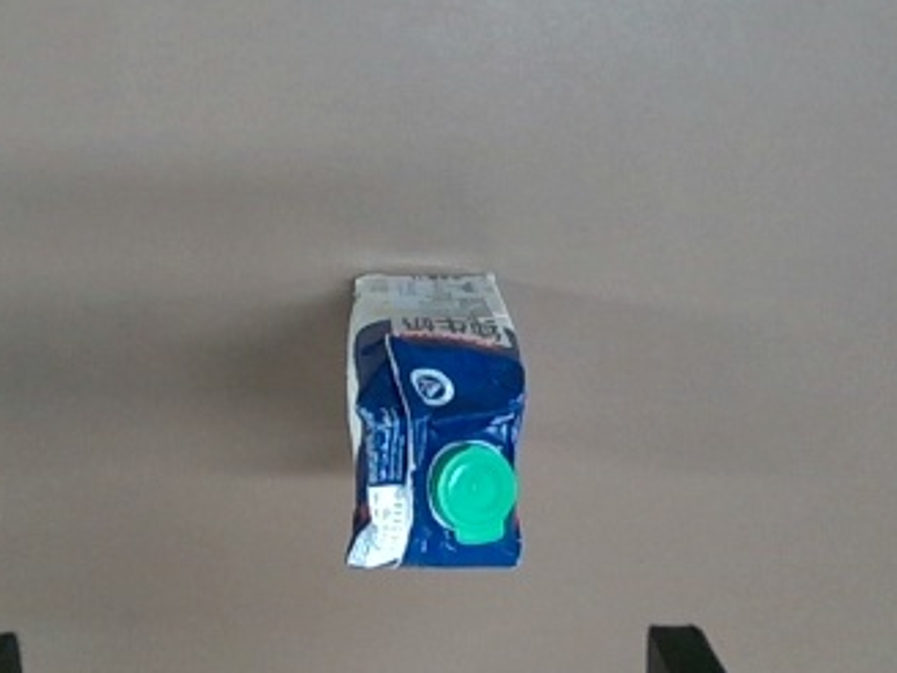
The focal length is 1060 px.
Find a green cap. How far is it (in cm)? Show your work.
Location: (469, 474)
Opposite edges: (473, 444), (473, 543)
Apparent size = 543 - 444 = 99 px
True size ≈ 3.5 cm
Depth = focal length * true size / apparent size = 1060 * 3.5 / 99 = 37.5 cm
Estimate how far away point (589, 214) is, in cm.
57.0
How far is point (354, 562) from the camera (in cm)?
39.2
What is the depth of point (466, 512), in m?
0.382
